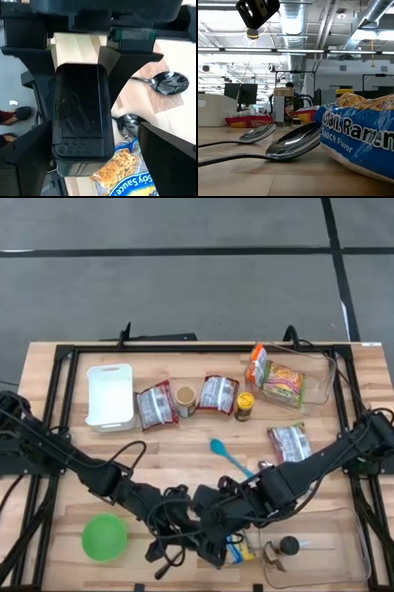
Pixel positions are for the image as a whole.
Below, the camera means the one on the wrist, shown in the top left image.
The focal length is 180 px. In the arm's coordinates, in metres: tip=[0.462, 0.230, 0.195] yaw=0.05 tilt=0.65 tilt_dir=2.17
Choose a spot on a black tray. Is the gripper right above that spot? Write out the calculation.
Black tray: at (81, 114)
Going straight down, the gripper lands at: (97, 129)
Offset right in the picture ≈ -0.002 m
Offset up in the picture ≈ 0.007 m
Picture right, in the arm's axes = (cos(yaw), sin(yaw)) = (cos(0.05), sin(0.05)) = (0.999, 0.050)
Picture up, in the arm's axes = (-sin(yaw), cos(yaw)) = (-0.050, 0.999)
Move = offset right × picture right + offset up × picture up = -0.002 × (0.999, 0.050) + 0.007 × (-0.050, 0.999) = (-0.002, 0.007) m
Target = tip + move = (0.462, 0.230) + (-0.002, 0.007) = (0.460, 0.237) m
Length of the move = √((-0.002)² + 0.007²) = 0.007 m
Lined up (within 0.02 m)? 0.007 < 0.02, so yes
